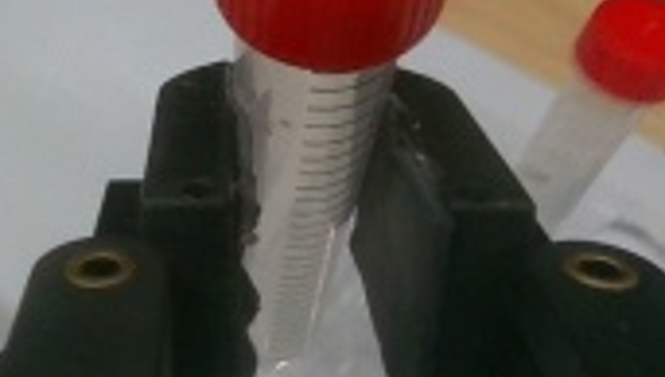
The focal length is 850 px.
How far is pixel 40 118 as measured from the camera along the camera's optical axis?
291mm

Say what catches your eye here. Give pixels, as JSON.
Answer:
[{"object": "clear red-capped tube", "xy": [324, 64]}]

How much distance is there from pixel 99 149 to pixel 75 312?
0.765 feet

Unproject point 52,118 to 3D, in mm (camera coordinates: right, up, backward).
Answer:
(-100, 25, -292)

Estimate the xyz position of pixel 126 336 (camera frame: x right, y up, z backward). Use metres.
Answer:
(-0.015, -0.011, -0.062)

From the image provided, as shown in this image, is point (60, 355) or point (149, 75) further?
point (149, 75)

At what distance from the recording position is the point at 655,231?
304mm

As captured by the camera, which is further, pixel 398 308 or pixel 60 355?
pixel 398 308

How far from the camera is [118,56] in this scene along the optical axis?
0.315 m

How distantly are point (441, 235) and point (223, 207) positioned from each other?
0.019 meters

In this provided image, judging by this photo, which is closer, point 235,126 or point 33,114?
point 235,126

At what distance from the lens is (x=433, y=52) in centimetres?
34.1

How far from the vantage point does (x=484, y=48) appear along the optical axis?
0.375 m

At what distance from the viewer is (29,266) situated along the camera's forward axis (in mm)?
258

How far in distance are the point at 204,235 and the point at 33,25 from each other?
27.4 cm

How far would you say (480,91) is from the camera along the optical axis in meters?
0.332

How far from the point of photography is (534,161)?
0.658 ft

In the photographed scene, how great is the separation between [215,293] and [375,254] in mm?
22
